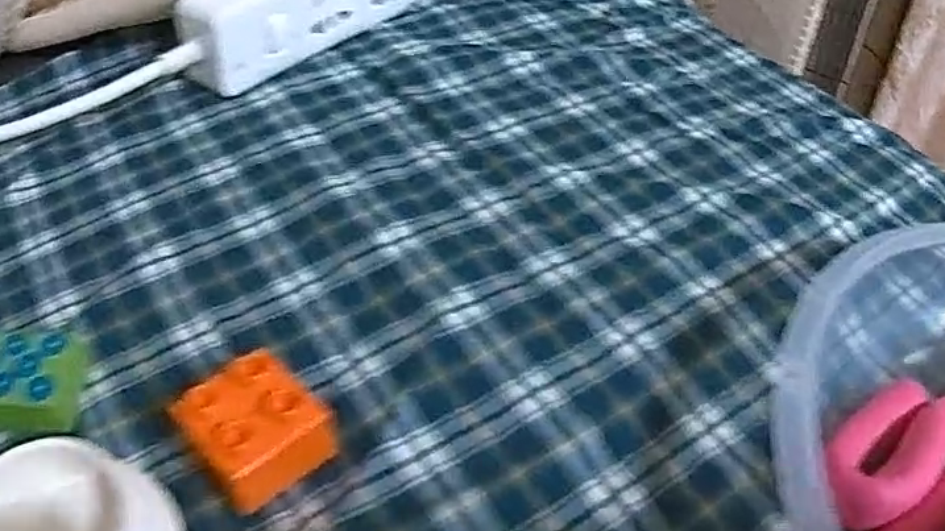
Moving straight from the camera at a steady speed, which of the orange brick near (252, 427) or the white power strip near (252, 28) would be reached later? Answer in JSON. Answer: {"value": "the white power strip"}
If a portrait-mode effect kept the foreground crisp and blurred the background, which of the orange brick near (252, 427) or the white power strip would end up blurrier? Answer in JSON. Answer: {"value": "the white power strip"}
